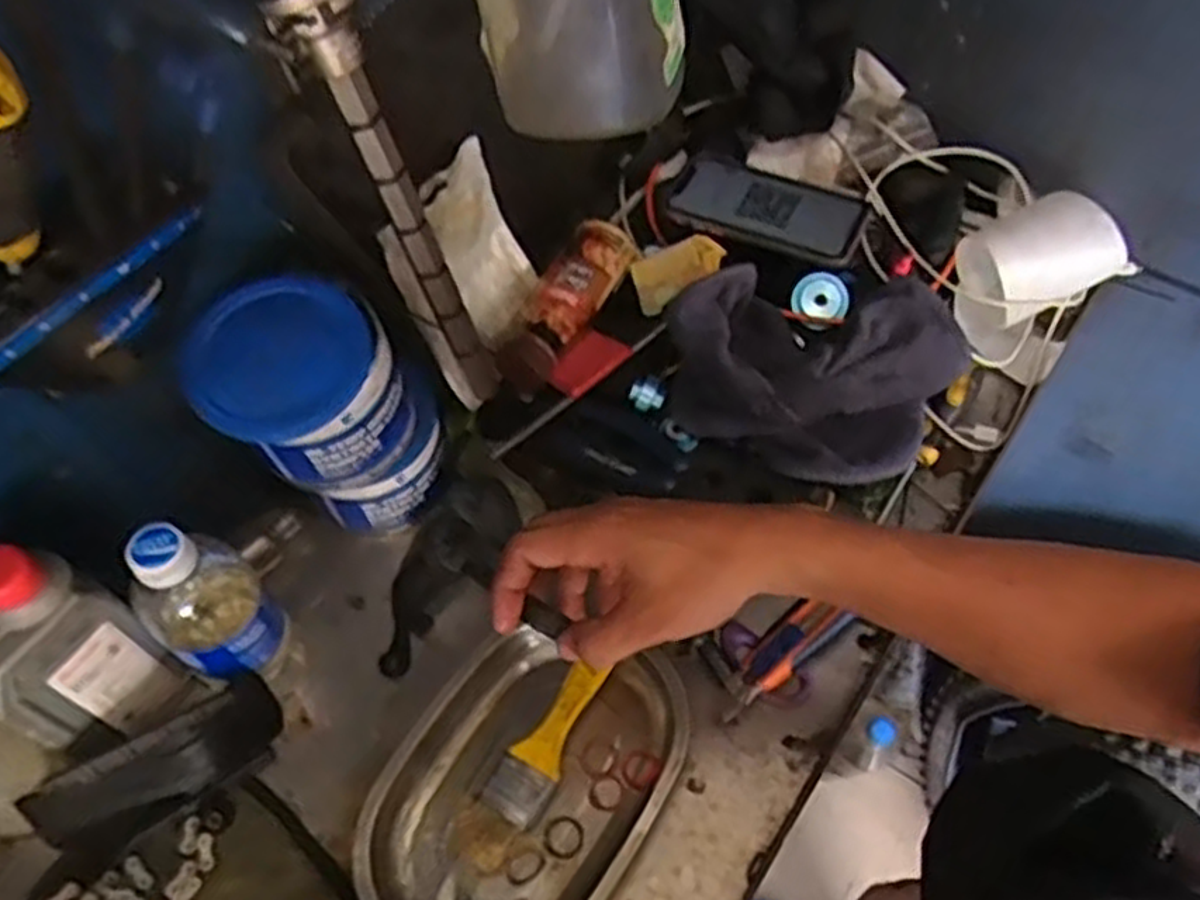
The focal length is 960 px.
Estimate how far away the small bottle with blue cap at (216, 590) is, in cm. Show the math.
Edges: (135, 530), (274, 669)
Actual size ≈ 11.7 cm
Size in the image = √((274 - 135)² + (669 - 530)²) = 197 px
Depth = focal length × actual size / size in the image = 960 × 11.7 / 197 = 57.0 cm
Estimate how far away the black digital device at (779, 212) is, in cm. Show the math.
Edges: (673, 188), (858, 241)
Actual size ≈ 14.8 cm
Size in the image = √((858 - 673)² + (241 - 188)²) = 192 px
Depth = focal length × actual size / size in the image = 960 × 14.8 / 192 = 74.0 cm
